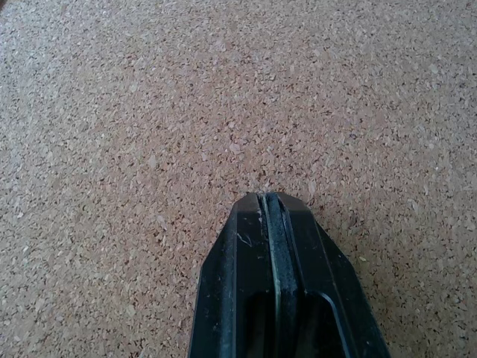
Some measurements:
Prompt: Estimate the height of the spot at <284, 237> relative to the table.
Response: 3.1 cm

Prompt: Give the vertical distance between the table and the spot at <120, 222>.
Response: 0.0 cm

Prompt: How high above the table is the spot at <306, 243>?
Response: 3.4 cm

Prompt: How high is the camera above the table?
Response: 10.4 cm

